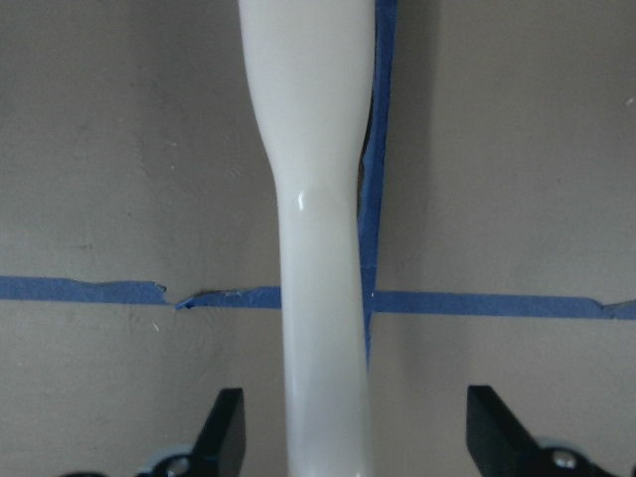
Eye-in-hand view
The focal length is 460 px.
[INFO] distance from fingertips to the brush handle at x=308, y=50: 5 in
